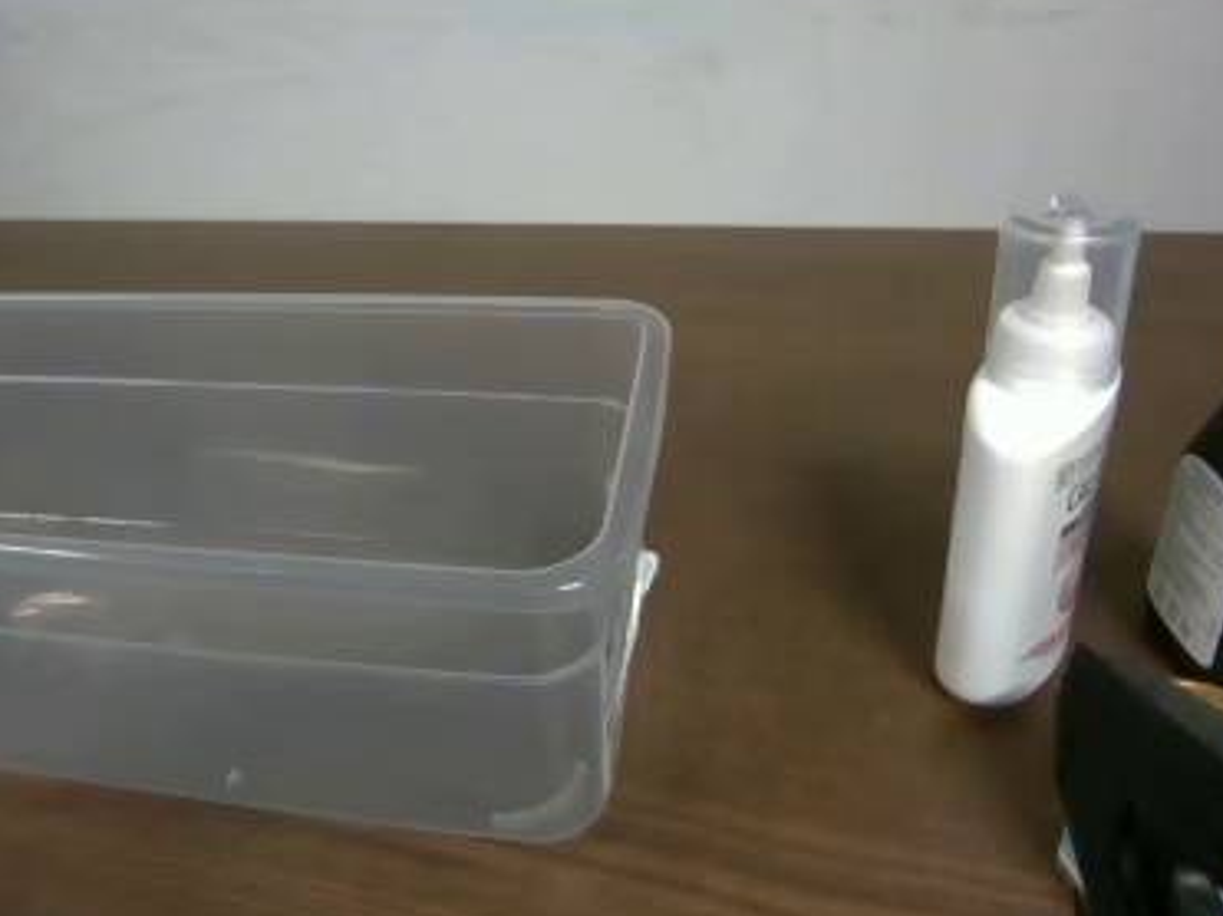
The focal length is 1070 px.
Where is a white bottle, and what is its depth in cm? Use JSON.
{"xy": [1043, 393], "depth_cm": 25.4}
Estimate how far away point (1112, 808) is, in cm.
8.0
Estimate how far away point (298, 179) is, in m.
0.700
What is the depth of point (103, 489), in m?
0.417
